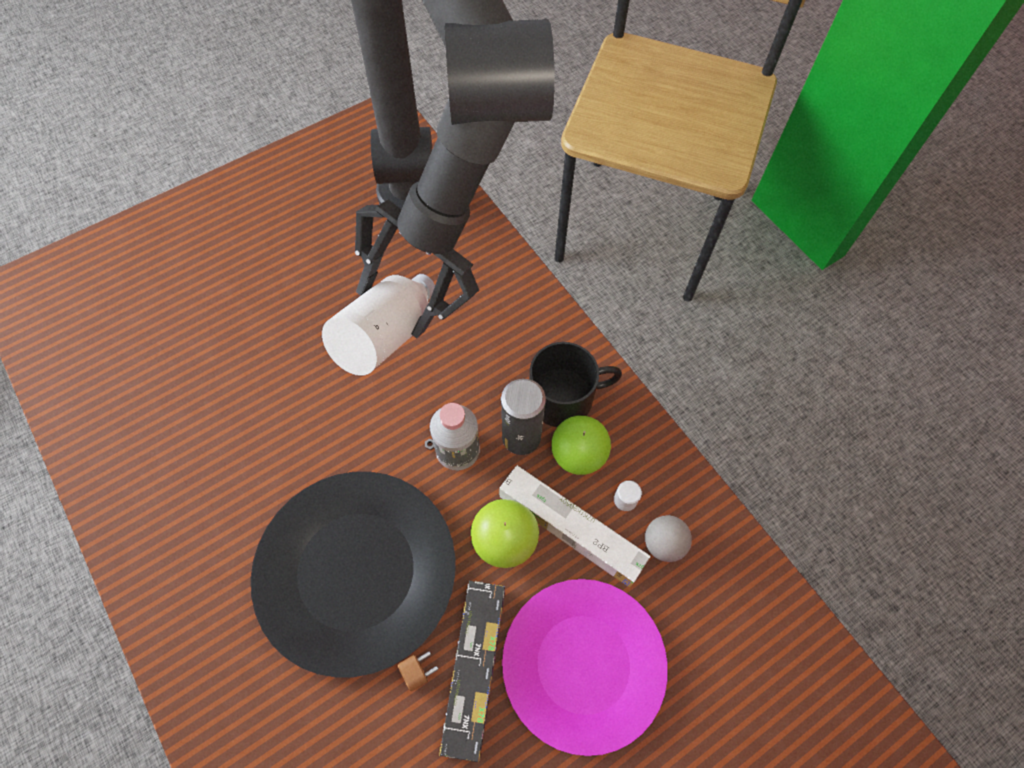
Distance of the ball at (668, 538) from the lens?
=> 88.5 centimeters or so.
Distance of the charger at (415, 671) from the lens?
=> 84.9 centimeters or so.
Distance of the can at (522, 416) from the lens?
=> 87.0 centimeters or so.
